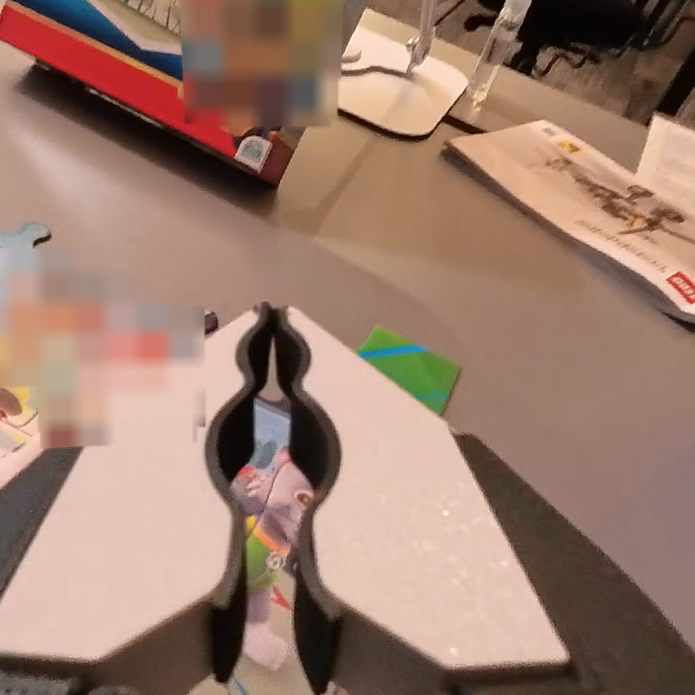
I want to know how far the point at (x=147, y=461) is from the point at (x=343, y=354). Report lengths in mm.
About 42 mm, straight-line.

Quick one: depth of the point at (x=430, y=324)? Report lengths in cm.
The point at (x=430, y=324) sits about 31.5 cm away.

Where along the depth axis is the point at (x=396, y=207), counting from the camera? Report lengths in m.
0.385 m or so.

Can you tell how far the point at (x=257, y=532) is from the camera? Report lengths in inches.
8.2 in or so.

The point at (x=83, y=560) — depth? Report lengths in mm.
That's 70 mm.

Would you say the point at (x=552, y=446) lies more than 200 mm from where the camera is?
yes

